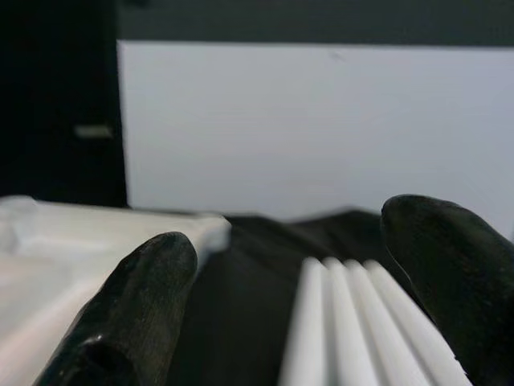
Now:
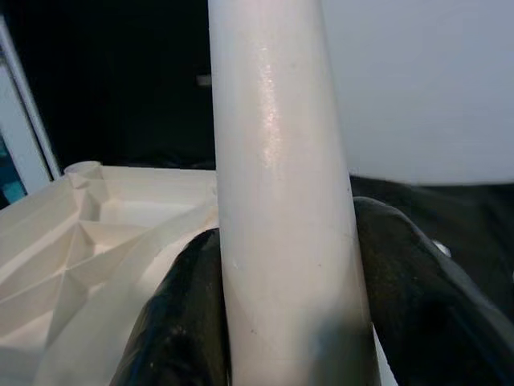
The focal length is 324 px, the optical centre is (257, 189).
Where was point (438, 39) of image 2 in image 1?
[283, 94]
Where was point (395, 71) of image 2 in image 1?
[255, 115]
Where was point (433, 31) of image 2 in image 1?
[279, 88]
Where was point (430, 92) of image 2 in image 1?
[281, 132]
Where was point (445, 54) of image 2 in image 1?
[289, 105]
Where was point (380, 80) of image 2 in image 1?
[244, 122]
